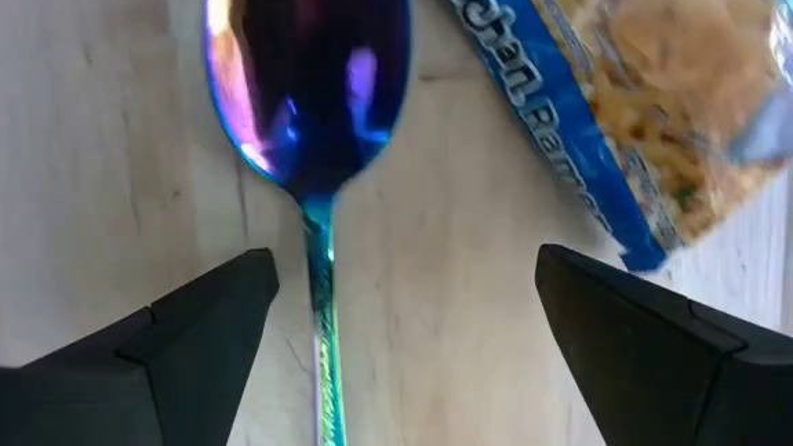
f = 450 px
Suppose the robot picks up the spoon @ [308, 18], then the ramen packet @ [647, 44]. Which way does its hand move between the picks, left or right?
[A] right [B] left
[A] right
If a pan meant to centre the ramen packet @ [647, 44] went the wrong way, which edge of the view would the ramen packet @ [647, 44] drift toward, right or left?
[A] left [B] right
[B] right
